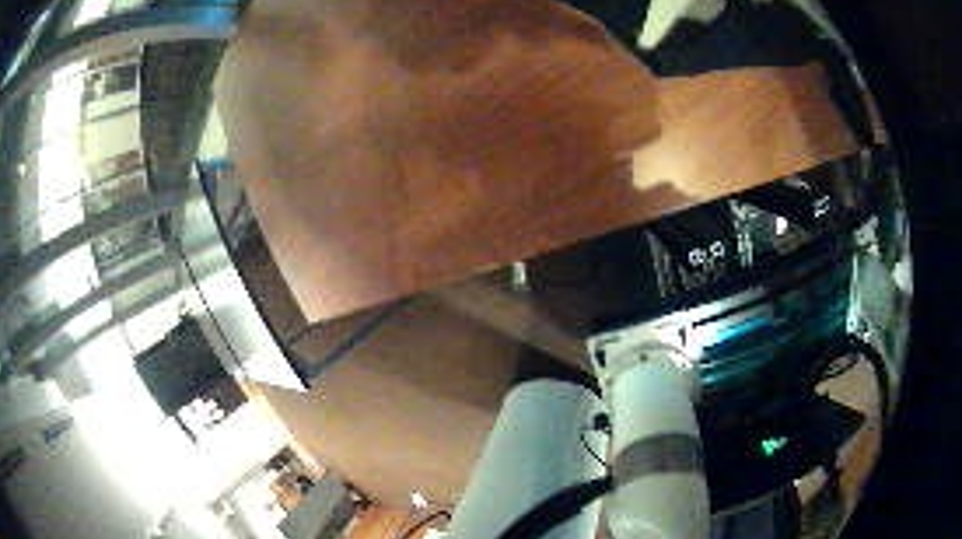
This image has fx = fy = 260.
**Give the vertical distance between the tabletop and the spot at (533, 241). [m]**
Its height is 0.000 meters.

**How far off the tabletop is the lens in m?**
The camera is at 0.242 meters.

